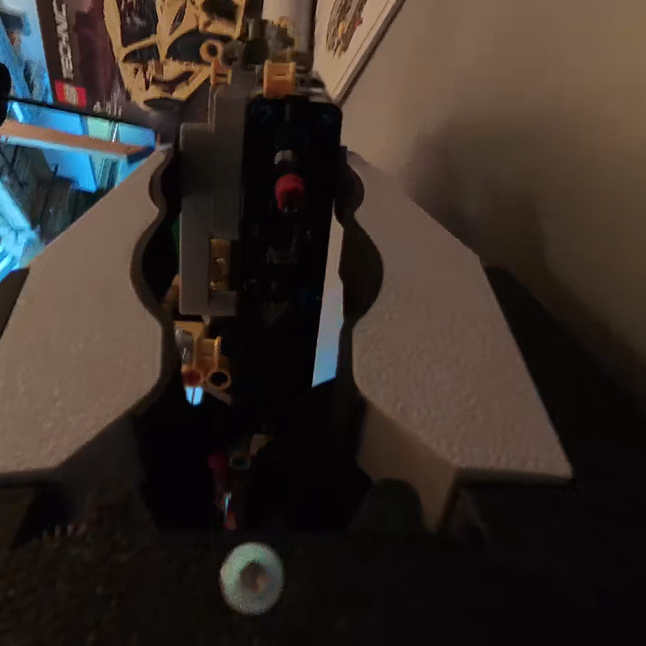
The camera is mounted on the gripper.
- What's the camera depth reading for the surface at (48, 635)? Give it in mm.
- ~50 mm
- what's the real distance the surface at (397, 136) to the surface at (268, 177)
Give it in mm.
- ~88 mm
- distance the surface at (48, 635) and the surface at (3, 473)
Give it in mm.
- ~21 mm
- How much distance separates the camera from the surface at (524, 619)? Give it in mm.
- ~56 mm
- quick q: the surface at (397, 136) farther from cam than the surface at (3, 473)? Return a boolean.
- true
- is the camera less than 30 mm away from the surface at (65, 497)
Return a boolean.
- false
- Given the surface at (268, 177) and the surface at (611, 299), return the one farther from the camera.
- the surface at (268, 177)
